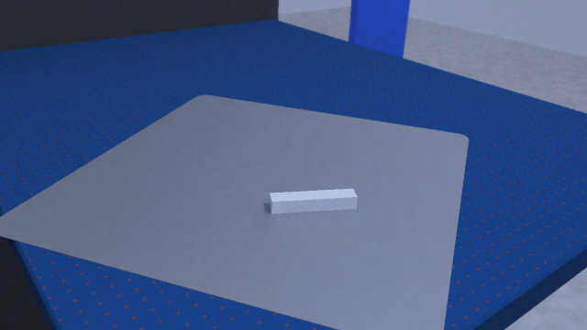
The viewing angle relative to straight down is 63°.
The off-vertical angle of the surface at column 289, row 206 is 0°.
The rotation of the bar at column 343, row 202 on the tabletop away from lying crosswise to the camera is 9°.
